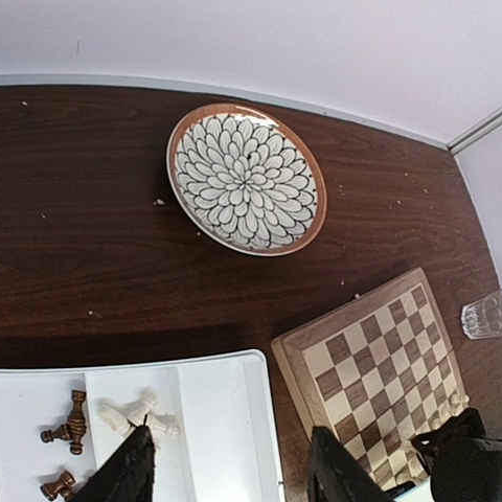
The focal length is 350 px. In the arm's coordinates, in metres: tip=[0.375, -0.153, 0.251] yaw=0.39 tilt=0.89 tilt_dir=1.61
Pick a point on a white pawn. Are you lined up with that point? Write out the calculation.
White pawn: pixel (149, 402)
Where the gripper would land if lowered straight down: (133, 409)
Error right in the image ~ 0.013 m
Error up in the image ~ 0.008 m
Image right, in the arm's axes = (cos(yaw), sin(yaw)) = (cos(0.39), sin(0.39)) = (0.925, 0.380)
Image up, in the arm's axes = (-sin(yaw), cos(yaw)) = (-0.380, 0.925)
Move = error right * image right + error up * image up = 0.013 * (0.925, 0.380) + 0.008 * (-0.380, 0.925) = (0.009, 0.012) m
New position = tip + move = (0.375, -0.153) + (0.009, 0.012) = (0.384, -0.141) m
Length of the move = sqrt(0.009**2 + 0.012**2) = 0.015 m
Lined up (within 0.02 m)? 0.015 < 0.02, so yes
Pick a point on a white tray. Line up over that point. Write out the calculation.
White tray: pixel (223, 457)
Where the gripper would land if lowered straight down: (133, 409)
Error right in the image ~ 0.090 m
Error up in the image ~ -0.048 m
Image right, in the arm's axes = (cos(yaw), sin(yaw)) = (cos(0.39), sin(0.39)) = (0.925, 0.380)
Image up, in the arm's axes = (-sin(yaw), cos(yaw)) = (-0.380, 0.925)
Move = error right * image right + error up * image up = 0.090 * (0.925, 0.380) + (-0.048) * (-0.380, 0.925) = (0.101, -0.010) m
New position = tip + move = (0.375, -0.153) + (0.101, -0.010) = (0.476, -0.163) m
Length of the move = sqrt(0.101**2 + (-0.010)**2) = 0.101 m
Already lined up (within 0.02 m)? 0.101 >= 0.02, so no
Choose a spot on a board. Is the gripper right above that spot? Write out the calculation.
Board: pixel (371, 373)
Where the gripper would land if lowered straight down: (133, 409)
Error right in the image ~ 0.272 m
Error up in the image ~ 0.036 m
Image right, in the arm's axes = (cos(yaw), sin(yaw)) = (cos(0.39), sin(0.39)) = (0.925, 0.380)
Image up, in the arm's axes = (-sin(yaw), cos(yaw)) = (-0.380, 0.925)
Move = error right * image right + error up * image up = 0.272 * (0.925, 0.380) + 0.036 * (-0.380, 0.925) = (0.238, 0.137) m
New position = tip + move = (0.375, -0.153) + (0.238, 0.137) = (0.613, -0.016) m
Length of the move = sqrt(0.238**2 + 0.137**2) = 0.275 m
Lined up (within 0.02 m)? 0.275 >= 0.02, so no
